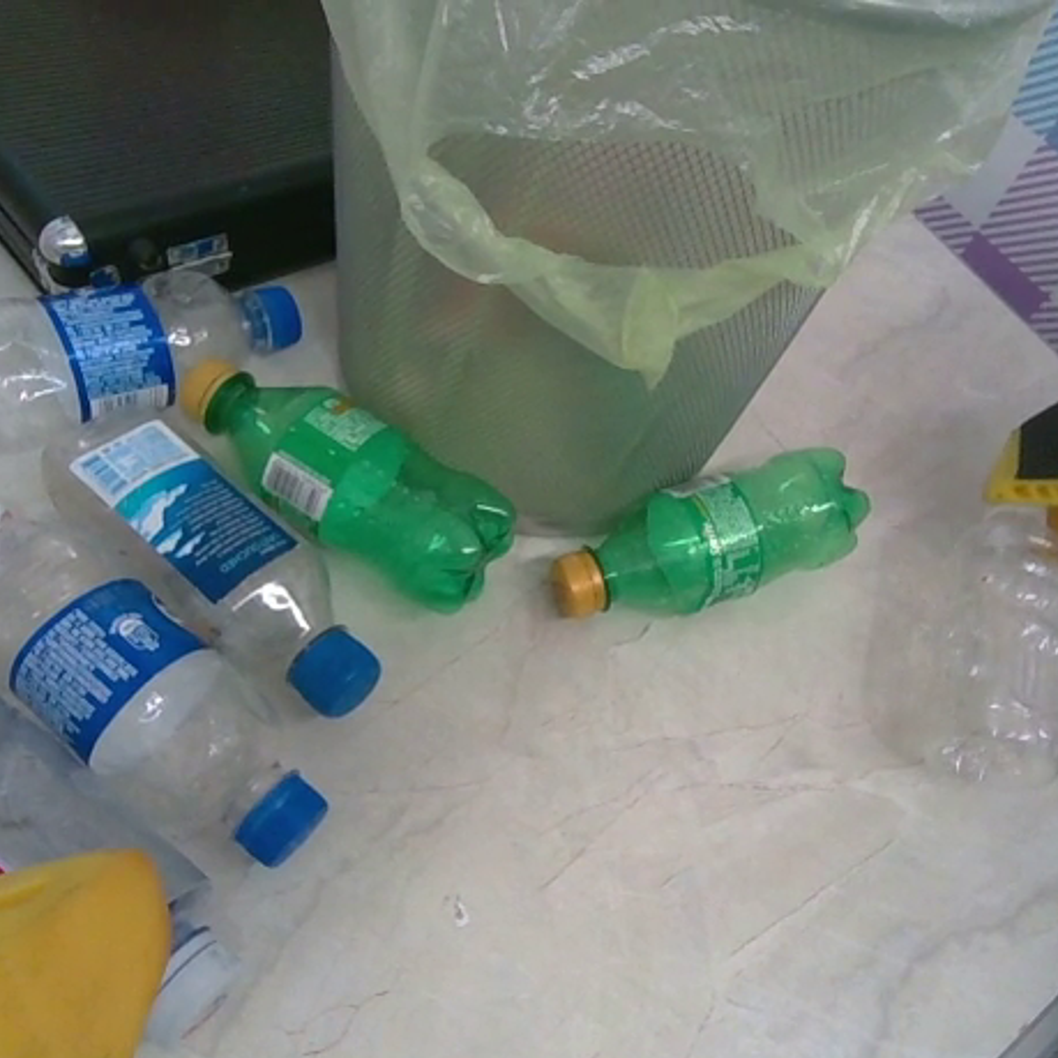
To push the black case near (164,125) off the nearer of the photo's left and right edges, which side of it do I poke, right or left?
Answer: Right
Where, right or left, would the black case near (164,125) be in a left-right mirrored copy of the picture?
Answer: Right
